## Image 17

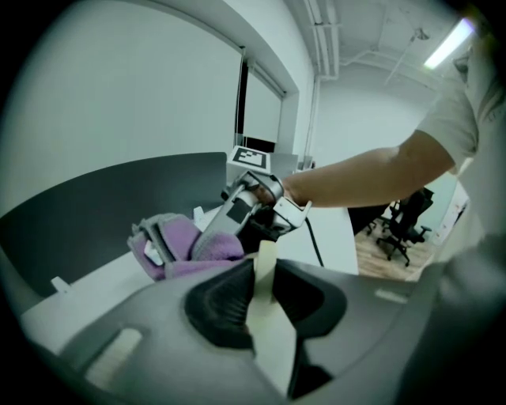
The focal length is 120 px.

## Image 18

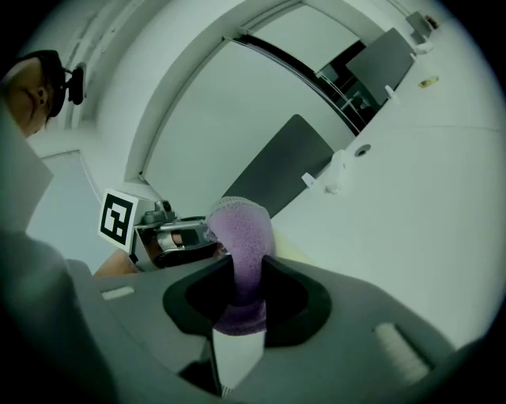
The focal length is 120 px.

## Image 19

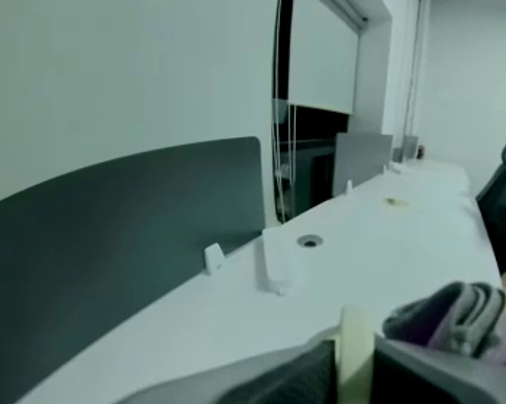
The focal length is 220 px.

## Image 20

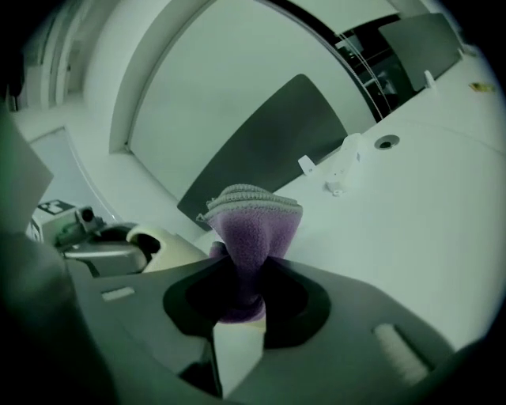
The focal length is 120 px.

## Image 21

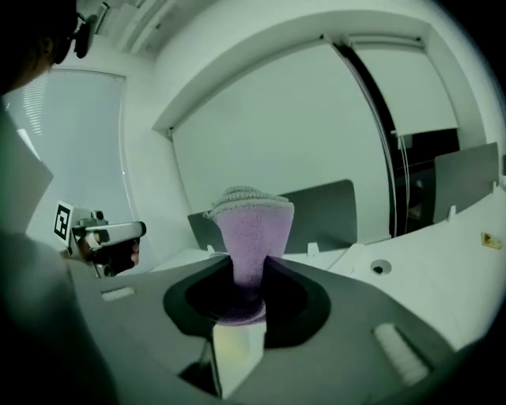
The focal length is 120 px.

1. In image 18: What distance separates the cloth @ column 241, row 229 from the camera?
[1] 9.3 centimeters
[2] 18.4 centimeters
1
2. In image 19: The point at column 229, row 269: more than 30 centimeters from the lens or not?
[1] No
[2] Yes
2
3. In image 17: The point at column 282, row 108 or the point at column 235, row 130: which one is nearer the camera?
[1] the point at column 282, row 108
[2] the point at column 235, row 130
2
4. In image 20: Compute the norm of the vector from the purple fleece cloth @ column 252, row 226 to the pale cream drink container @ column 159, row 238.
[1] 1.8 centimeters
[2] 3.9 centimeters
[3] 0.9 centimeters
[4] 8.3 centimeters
4
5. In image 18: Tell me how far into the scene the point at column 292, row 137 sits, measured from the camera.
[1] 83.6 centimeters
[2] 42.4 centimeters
2
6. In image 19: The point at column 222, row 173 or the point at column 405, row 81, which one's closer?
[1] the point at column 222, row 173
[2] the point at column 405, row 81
1
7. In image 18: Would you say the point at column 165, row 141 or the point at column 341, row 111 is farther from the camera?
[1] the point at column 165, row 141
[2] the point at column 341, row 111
1
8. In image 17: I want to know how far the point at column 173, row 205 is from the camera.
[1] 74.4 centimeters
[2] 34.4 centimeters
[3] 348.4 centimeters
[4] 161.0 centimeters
2
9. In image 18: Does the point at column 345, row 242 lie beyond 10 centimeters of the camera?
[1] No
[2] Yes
2
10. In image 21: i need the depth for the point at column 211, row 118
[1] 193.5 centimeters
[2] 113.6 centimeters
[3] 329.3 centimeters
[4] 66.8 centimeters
4
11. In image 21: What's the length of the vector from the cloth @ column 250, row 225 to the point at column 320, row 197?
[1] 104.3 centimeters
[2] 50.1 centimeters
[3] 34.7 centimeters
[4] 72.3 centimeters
3
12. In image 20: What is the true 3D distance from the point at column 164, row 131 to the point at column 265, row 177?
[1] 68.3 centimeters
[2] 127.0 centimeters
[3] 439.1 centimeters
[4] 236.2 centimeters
1
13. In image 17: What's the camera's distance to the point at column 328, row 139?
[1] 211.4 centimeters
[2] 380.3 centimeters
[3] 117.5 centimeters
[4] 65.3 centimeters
1
